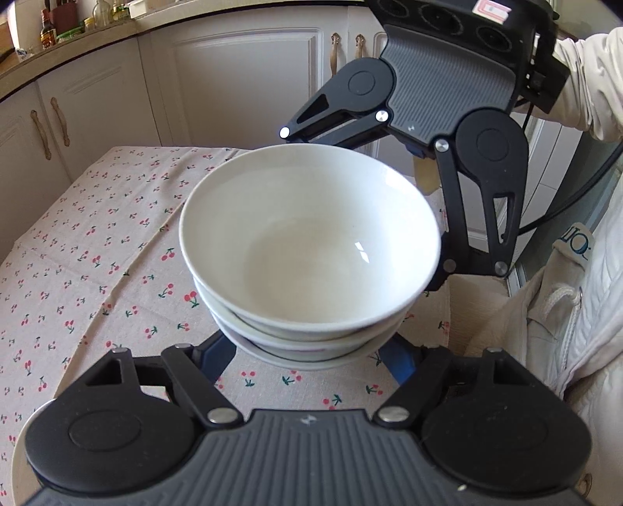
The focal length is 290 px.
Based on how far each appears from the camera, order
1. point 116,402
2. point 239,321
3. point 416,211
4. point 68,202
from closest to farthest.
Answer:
1. point 116,402
2. point 239,321
3. point 416,211
4. point 68,202

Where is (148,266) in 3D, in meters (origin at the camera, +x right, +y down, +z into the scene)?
(-0.156, 0.004, 0.254)

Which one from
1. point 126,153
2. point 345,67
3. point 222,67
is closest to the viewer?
point 345,67

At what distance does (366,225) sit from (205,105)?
0.794 meters

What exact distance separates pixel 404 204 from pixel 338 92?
0.088 meters

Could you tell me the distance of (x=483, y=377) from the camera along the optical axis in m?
0.071

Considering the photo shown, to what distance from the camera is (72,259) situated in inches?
10.26

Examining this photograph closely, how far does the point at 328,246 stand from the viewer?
0.514ft

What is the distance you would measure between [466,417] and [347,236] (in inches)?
4.58

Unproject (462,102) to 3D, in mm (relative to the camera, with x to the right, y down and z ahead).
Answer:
(82, -85, 121)

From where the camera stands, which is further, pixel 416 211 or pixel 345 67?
pixel 345 67

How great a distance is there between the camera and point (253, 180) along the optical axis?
0.476 feet

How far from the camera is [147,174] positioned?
1.187 feet

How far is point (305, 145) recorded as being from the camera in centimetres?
14.6

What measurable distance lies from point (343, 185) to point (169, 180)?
0.287 meters

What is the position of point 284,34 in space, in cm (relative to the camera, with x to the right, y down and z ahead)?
(-5.7, -53.4, 52.5)

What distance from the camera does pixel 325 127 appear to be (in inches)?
6.81

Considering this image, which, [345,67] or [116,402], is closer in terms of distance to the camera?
[116,402]

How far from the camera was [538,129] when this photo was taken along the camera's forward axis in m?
0.503

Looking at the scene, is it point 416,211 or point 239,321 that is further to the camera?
point 416,211

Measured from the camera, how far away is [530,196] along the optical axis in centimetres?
64.3

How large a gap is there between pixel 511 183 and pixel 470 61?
0.069m
